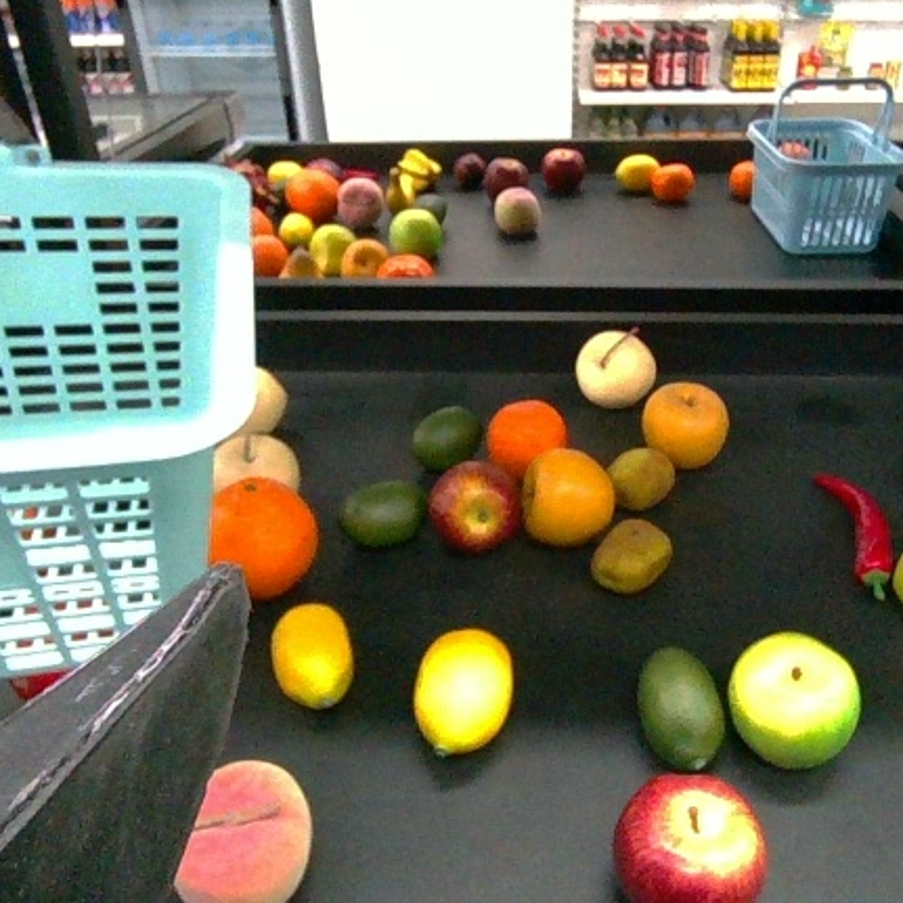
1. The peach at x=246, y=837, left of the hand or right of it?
Left
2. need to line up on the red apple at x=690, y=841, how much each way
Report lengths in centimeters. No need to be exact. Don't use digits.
Right by eight centimetres / down by thirty-six centimetres
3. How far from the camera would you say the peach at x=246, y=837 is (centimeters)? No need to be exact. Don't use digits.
Forty-six centimetres
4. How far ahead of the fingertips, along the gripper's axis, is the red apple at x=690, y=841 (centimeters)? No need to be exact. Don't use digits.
Twenty centimetres
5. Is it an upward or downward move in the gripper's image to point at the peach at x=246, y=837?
Down
